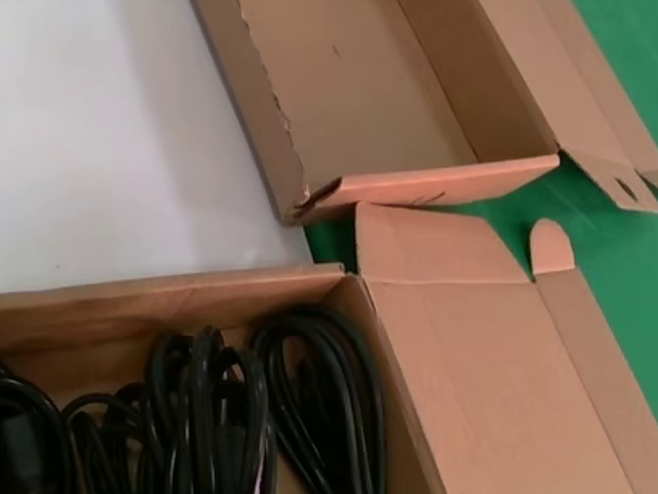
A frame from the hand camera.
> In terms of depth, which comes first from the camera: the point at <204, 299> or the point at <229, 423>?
the point at <229, 423>
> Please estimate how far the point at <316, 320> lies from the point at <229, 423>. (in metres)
about 0.085m
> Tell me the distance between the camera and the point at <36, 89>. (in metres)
about 0.322m
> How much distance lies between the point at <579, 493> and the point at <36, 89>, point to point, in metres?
about 0.364m
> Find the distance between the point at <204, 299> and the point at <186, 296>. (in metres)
about 0.011m
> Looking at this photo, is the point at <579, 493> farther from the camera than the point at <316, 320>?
yes
